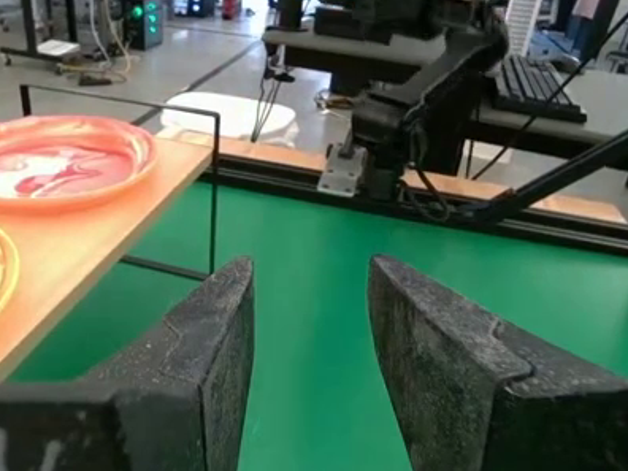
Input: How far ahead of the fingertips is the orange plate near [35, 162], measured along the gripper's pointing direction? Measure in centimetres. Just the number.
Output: 28.1
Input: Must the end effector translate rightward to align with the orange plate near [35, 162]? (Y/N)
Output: N
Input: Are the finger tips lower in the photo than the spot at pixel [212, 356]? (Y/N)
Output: N
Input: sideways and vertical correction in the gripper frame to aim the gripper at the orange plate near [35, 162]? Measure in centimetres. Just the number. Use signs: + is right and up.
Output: [-18.9, -5.4]
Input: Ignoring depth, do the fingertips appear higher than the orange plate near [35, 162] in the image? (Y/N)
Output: N
